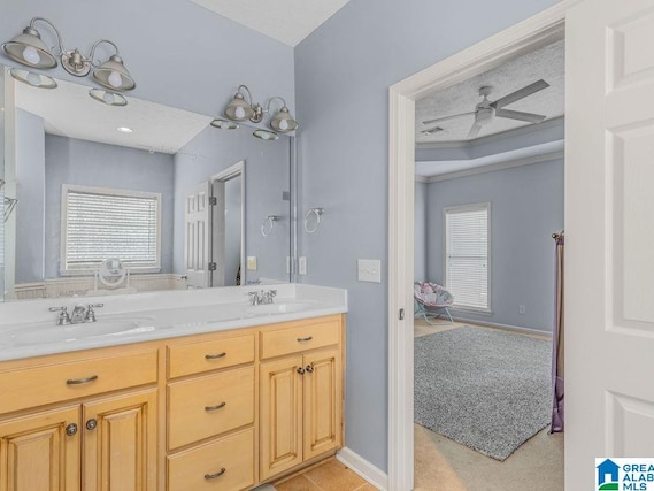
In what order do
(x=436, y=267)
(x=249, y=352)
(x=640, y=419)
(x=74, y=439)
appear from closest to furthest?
(x=640, y=419), (x=74, y=439), (x=249, y=352), (x=436, y=267)

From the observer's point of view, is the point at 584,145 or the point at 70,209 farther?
the point at 70,209

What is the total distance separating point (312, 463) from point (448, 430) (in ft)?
3.28

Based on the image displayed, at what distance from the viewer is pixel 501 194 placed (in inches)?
224

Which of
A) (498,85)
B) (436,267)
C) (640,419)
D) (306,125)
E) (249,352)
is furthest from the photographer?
(436,267)

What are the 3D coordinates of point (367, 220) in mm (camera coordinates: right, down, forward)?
(222, -141, 2024)

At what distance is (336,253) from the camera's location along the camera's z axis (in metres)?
2.23

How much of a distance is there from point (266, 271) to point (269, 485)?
4.01 feet

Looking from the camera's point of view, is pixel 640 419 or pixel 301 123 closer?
pixel 640 419

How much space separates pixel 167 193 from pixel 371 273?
127cm

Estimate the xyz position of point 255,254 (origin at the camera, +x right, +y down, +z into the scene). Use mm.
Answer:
(-485, 62, 2421)

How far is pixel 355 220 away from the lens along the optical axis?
2090mm

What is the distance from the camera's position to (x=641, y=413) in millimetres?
1074

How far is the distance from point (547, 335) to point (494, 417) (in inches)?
123

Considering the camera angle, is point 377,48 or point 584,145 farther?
point 377,48

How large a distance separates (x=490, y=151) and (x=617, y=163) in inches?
170

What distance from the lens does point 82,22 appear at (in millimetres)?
1738

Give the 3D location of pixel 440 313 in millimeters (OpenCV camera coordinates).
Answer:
(1961, 1175, 6317)

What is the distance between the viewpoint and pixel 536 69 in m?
3.10

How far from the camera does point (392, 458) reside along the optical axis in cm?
185

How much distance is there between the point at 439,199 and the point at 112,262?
573 cm

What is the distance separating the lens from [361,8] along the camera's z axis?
2050 millimetres

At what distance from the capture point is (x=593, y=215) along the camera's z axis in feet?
3.86
